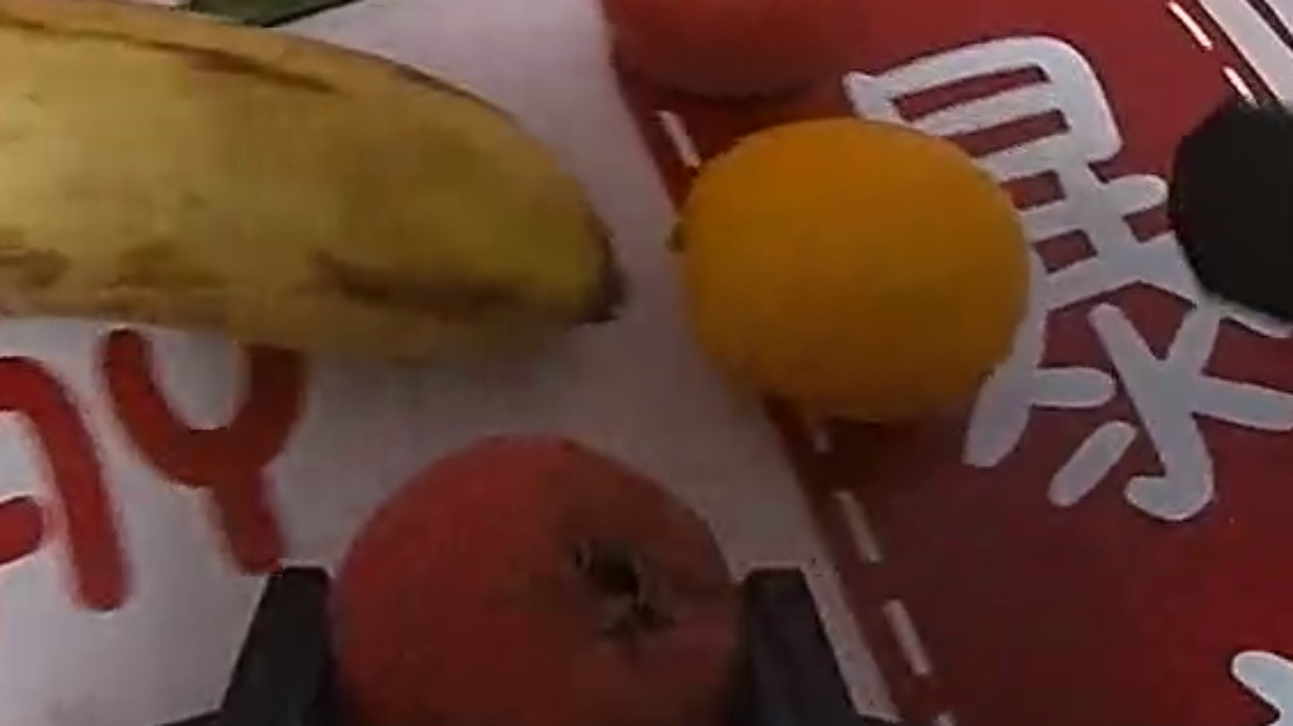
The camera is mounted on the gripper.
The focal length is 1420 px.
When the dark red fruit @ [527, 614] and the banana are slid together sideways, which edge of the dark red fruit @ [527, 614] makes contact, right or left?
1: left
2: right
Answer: 1
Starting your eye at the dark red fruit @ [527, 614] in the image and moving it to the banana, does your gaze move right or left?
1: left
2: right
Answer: 1
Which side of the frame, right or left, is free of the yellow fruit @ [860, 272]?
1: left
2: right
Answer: 1
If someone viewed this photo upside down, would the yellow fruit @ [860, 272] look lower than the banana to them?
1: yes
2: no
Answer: 2
